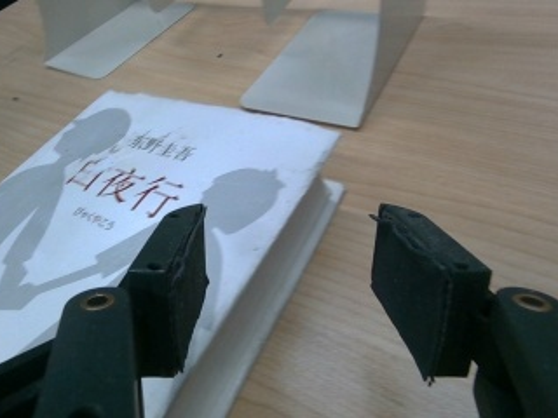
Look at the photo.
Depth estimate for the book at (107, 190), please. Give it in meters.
The book at (107, 190) sits about 0.153 m away.
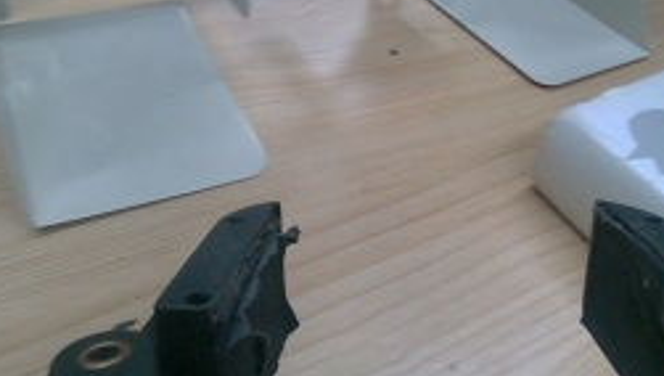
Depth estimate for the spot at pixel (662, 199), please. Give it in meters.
The spot at pixel (662, 199) sits about 0.180 m away.
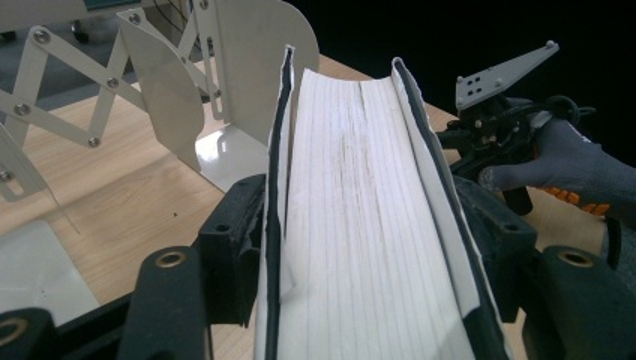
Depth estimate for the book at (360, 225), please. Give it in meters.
The book at (360, 225) sits about 0.084 m away.
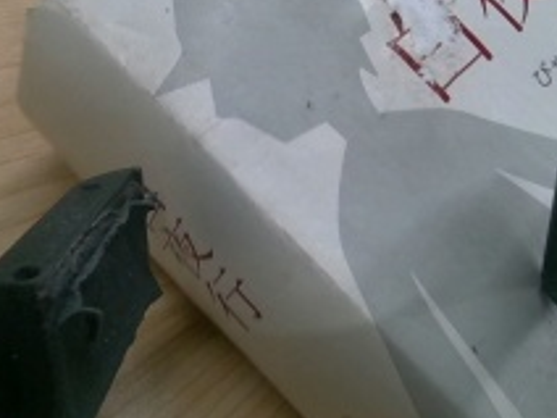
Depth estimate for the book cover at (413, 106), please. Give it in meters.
The book cover at (413, 106) sits about 0.102 m away.
